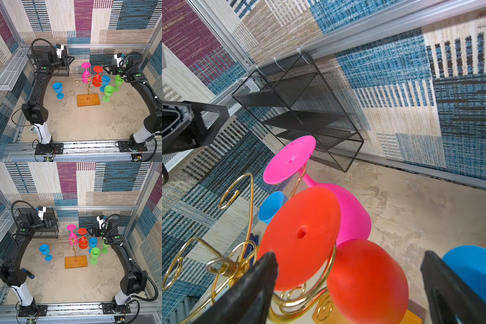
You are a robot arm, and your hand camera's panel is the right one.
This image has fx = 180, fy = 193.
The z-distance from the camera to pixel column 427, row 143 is 450 millimetres.
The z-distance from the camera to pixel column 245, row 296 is 73 millimetres.
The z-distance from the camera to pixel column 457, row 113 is 339 millimetres.
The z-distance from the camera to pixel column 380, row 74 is 395 millimetres.
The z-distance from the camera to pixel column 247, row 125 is 782 millimetres.
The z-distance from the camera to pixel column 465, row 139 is 368 millimetres.
